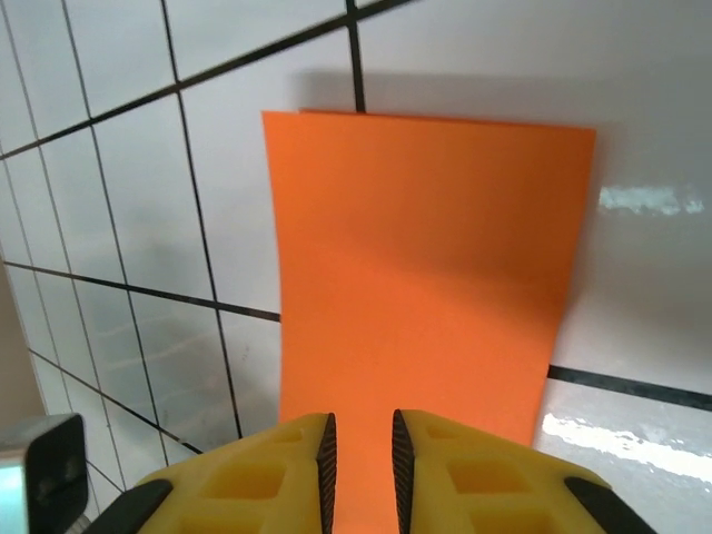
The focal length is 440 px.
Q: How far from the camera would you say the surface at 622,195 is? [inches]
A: 3.7 inches from the camera.
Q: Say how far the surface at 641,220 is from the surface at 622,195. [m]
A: 0.007 metres
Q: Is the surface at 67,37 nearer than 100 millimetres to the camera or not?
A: no
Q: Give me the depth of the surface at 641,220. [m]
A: About 0.094 metres from the camera.
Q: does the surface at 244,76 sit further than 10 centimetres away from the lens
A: yes
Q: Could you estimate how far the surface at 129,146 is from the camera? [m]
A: I'd estimate 0.232 metres.
